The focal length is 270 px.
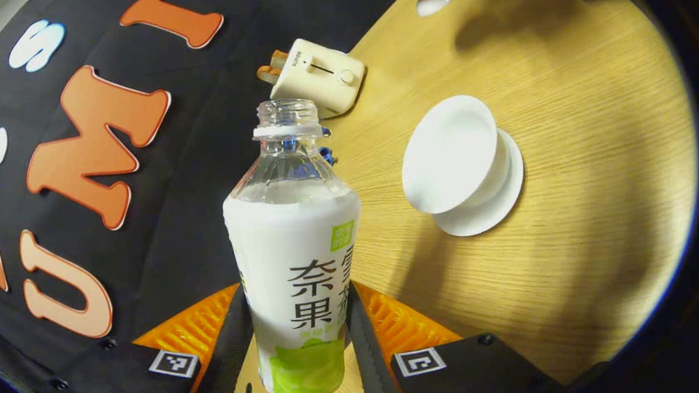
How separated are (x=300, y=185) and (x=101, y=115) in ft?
2.164

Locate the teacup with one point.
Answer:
(451, 156)

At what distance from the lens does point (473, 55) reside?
228 millimetres

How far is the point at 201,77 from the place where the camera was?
0.526m

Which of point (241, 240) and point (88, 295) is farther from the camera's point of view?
point (88, 295)

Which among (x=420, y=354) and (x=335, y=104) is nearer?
(x=420, y=354)

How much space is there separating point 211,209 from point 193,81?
364mm

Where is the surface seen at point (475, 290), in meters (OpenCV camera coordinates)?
(0.089, 0.073, 0.160)

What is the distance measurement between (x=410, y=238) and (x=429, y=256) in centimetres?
3.5

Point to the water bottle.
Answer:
(293, 260)

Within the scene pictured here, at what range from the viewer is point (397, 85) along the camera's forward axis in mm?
373

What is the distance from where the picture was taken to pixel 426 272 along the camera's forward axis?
0.686 feet

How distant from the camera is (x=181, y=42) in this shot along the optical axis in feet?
1.554

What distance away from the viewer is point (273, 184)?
0.308 feet

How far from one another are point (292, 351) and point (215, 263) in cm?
53.0

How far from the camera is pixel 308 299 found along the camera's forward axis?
0.100 metres

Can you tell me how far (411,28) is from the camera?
0.379 m

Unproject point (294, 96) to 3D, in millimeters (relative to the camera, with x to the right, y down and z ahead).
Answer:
(-99, -216, 471)

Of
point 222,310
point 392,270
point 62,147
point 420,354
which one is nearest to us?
point 420,354
